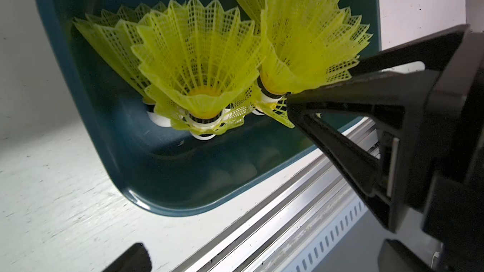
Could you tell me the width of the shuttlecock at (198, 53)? 6.5 cm
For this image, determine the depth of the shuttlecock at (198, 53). 14.4 cm
